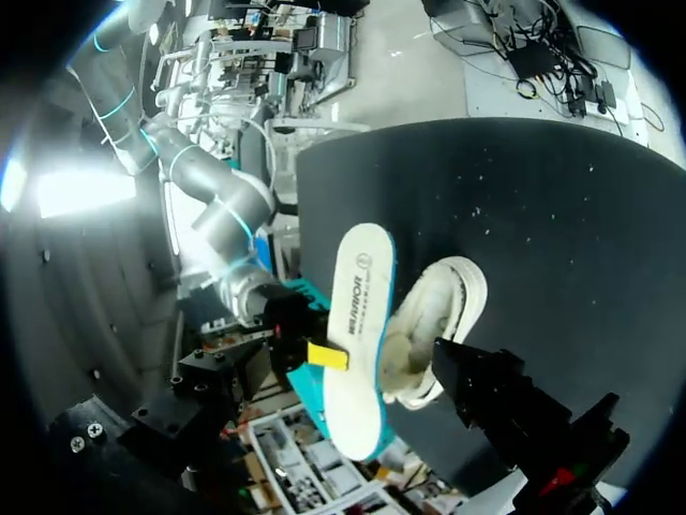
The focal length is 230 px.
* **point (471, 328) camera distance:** 25.1 cm
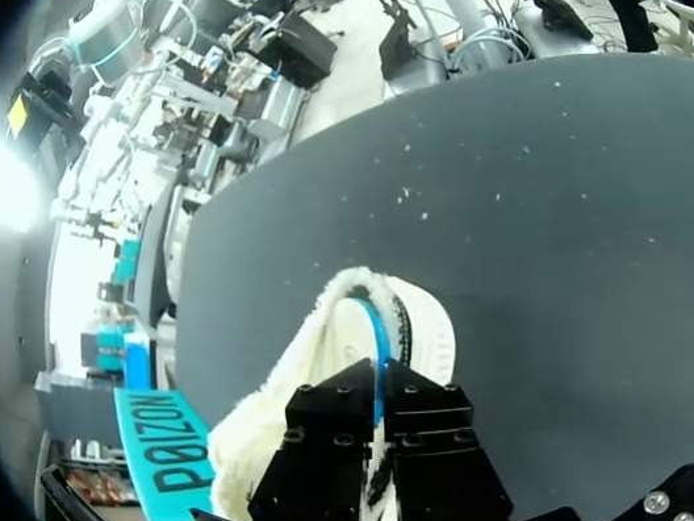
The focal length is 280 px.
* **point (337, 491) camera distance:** 4.9 cm
